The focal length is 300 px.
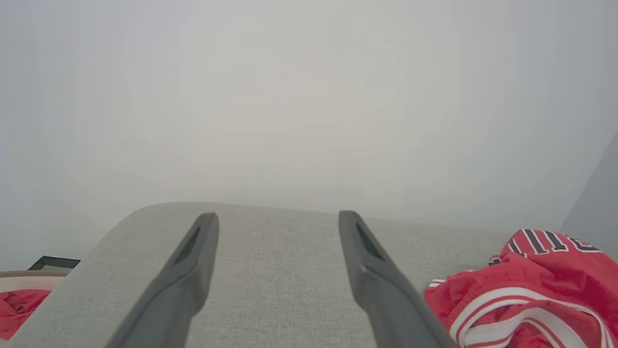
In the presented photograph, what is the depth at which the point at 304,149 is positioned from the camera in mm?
642

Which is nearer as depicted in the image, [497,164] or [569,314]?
[569,314]

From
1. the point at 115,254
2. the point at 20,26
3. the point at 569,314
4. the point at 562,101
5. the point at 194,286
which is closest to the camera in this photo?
the point at 194,286

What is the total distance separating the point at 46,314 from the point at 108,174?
0.42 metres

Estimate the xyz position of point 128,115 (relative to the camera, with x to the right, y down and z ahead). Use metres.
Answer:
(-0.366, -0.118, 0.581)

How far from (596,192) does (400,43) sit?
24.26 inches

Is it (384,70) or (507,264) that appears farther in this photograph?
(384,70)

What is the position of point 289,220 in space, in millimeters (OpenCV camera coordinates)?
(-30, 73, 474)

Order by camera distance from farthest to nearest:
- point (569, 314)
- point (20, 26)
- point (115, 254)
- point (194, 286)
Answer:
point (20, 26), point (115, 254), point (569, 314), point (194, 286)

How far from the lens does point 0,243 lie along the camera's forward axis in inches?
24.81

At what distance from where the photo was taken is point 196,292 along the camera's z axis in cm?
7.7

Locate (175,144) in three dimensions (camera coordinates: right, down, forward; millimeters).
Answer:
(-283, -63, 618)

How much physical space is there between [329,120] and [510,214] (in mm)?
508

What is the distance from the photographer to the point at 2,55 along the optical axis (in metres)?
0.50

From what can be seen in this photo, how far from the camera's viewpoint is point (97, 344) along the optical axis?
0.26 m

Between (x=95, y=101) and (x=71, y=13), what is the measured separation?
16.0 cm

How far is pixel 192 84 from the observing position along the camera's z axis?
0.56 meters

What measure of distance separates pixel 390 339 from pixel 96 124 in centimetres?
70.7

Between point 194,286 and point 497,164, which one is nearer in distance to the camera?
point 194,286

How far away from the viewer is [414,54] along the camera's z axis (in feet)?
1.88

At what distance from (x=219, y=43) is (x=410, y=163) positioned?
460 millimetres

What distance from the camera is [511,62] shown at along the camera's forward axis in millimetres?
596

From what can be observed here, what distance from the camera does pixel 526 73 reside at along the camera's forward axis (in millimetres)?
608
